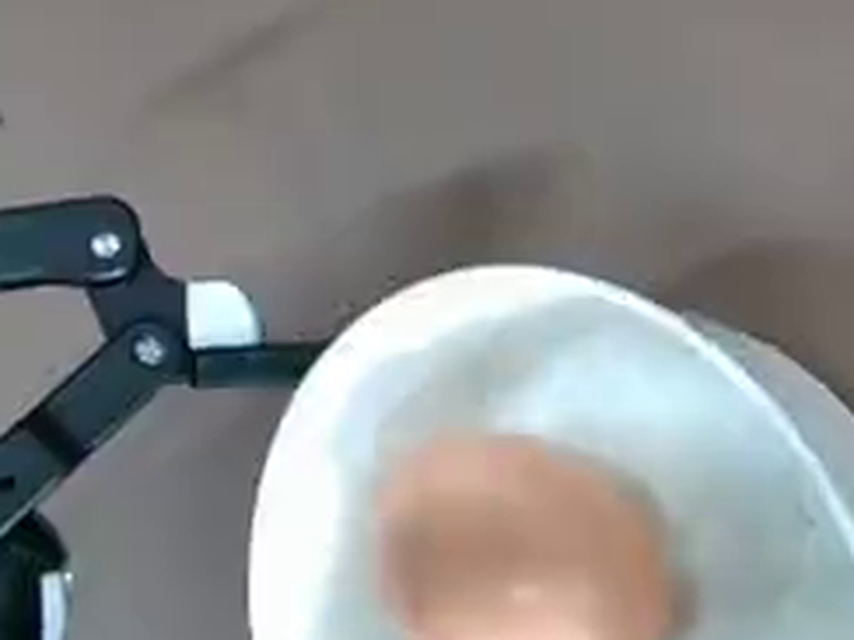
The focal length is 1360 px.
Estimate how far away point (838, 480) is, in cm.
18.4
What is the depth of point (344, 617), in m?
0.23
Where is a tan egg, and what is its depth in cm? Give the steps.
Pixel: (523, 554)
Edges: (379, 577), (669, 560)
Size in pixels = sqrt((669 - 379)^2 + (577 - 560)^2) = 290 px
Real size: about 4.7 cm
Depth = focal length * real size / size in pixels = 1360 * 4.7 / 290 = 22.0 cm
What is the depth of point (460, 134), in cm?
27.1
